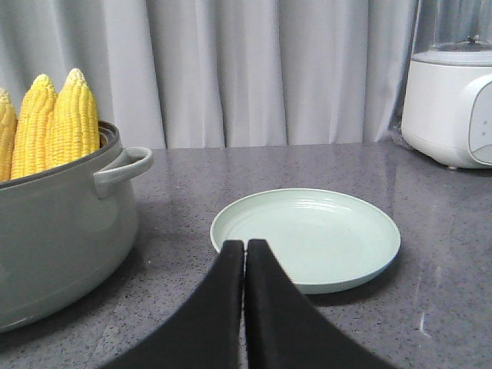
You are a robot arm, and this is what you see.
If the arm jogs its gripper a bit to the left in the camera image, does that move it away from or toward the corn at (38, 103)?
Toward.
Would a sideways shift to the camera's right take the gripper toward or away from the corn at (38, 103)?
Away from.
